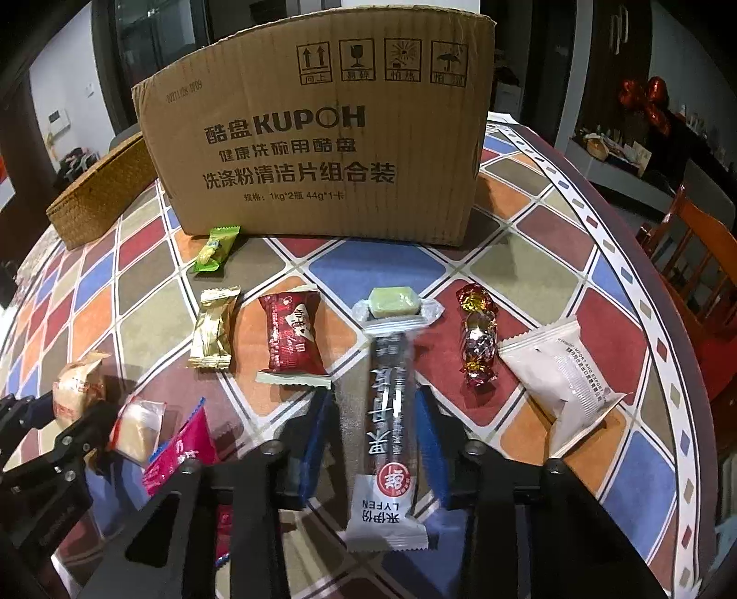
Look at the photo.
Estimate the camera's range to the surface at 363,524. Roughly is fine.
roughly 9 cm
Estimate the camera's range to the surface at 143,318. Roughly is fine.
roughly 16 cm
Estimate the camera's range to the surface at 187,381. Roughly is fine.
roughly 13 cm
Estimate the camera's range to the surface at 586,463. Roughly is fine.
roughly 10 cm
